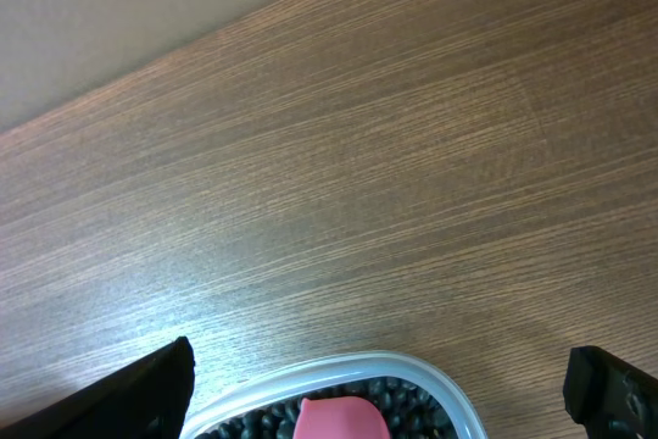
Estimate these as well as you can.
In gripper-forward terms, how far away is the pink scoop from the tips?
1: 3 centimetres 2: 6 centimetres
2
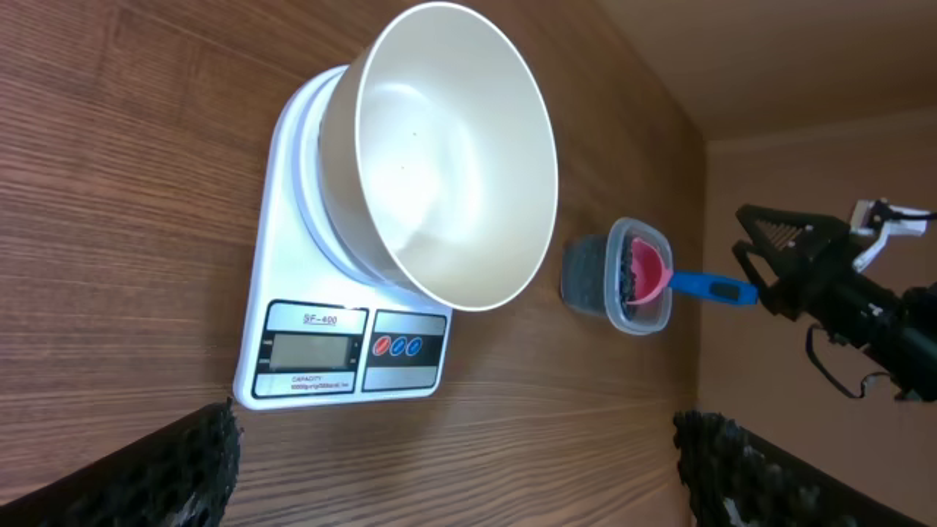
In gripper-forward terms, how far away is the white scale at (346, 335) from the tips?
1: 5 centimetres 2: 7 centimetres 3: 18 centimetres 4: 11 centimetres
3
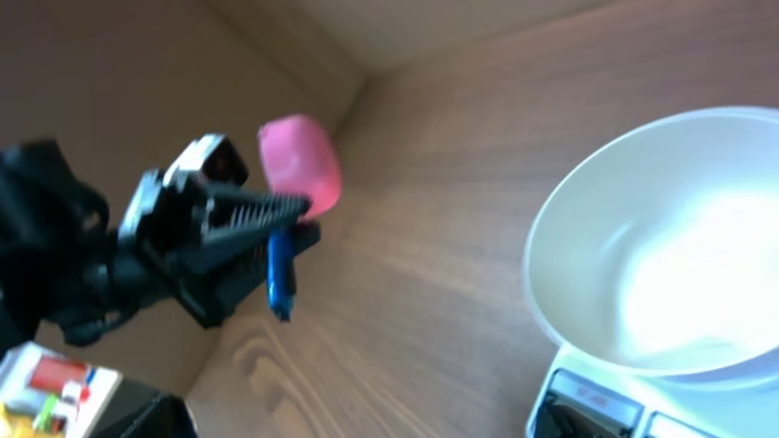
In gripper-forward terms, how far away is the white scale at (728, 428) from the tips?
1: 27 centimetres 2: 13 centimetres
2
